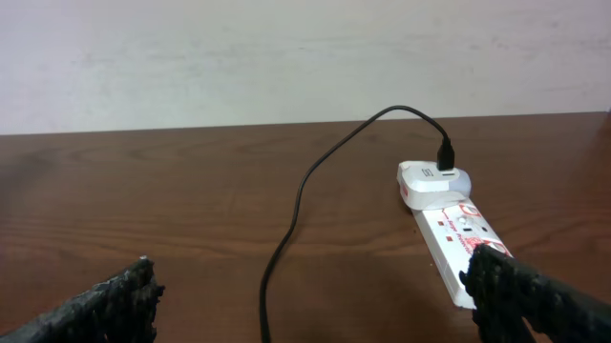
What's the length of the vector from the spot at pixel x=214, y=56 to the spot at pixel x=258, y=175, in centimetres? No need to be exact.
~26 centimetres
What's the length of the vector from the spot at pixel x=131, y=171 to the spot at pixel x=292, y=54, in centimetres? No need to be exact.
~34 centimetres
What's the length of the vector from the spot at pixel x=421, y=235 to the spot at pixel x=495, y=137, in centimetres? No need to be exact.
~30 centimetres
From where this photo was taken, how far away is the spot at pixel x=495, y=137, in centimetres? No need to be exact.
Approximately 53 centimetres.
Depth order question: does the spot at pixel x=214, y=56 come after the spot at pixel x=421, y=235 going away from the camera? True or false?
True
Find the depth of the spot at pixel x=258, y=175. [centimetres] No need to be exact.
I'd estimate 46 centimetres.
